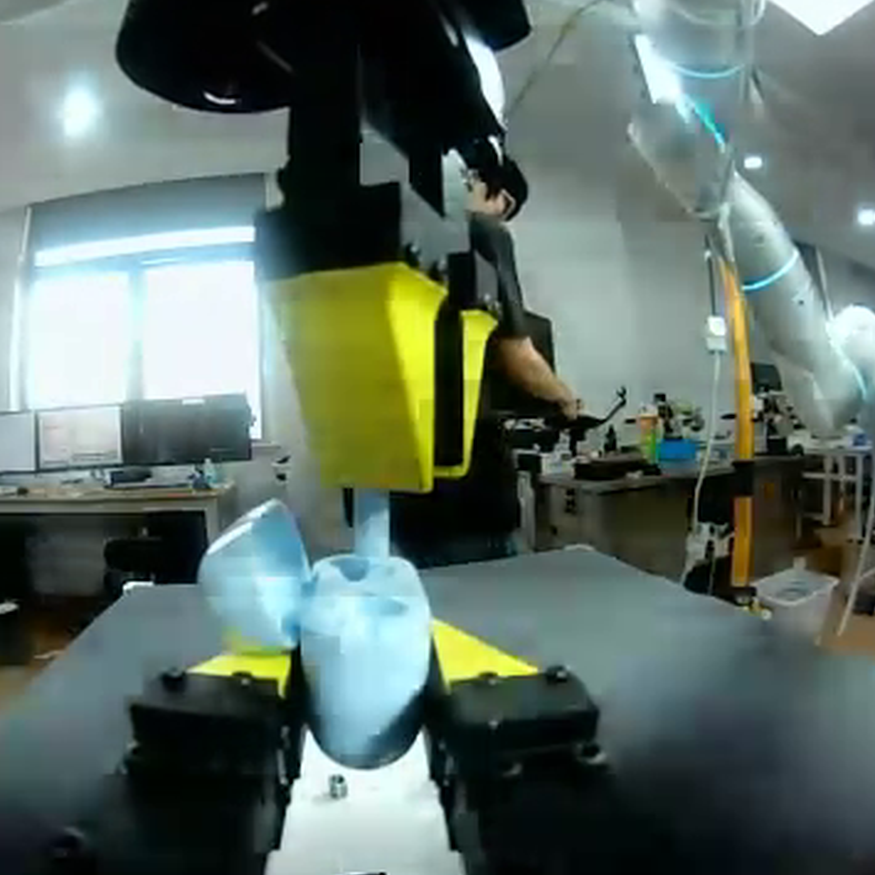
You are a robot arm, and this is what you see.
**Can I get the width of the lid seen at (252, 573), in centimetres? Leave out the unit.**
2

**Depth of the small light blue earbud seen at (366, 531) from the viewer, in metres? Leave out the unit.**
0.10

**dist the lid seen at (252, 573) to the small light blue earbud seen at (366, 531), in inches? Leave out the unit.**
1

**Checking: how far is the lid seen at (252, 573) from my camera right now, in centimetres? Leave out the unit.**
10

